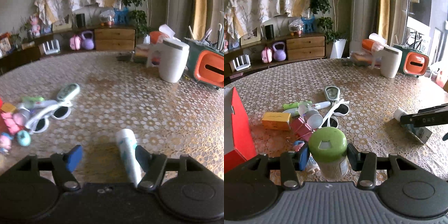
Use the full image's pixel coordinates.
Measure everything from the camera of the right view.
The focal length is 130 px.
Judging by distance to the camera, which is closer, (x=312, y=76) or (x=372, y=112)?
(x=372, y=112)

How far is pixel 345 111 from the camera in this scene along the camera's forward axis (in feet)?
1.14

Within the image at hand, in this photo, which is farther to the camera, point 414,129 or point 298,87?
point 298,87

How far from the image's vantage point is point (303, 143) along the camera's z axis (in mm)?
235

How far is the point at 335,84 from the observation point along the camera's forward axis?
46.7 cm

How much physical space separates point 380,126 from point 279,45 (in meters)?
1.66

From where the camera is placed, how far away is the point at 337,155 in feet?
0.40

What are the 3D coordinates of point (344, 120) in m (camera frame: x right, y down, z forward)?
(0.023, 0.021, 0.331)

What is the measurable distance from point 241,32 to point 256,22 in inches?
10.15

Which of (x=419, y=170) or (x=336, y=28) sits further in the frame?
(x=336, y=28)

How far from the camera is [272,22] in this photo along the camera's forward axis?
1.34 meters

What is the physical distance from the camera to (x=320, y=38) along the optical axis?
1468mm

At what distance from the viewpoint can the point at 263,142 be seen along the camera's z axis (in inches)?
10.17

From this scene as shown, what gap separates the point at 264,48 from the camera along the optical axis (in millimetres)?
1381

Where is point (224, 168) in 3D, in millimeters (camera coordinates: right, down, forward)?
(-161, 82, 120)

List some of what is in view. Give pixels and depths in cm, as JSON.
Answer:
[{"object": "thermometer", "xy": [332, 93], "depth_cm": 39.6}, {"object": "yellow box", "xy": [276, 120], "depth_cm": 27.2}, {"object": "green-capped bottle", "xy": [329, 151], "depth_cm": 12.1}, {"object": "table", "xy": [373, 96], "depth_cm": 42.3}, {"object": "red box", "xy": [241, 123], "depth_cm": 21.5}]

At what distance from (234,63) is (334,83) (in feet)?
5.70

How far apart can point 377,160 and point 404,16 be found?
1.82 metres
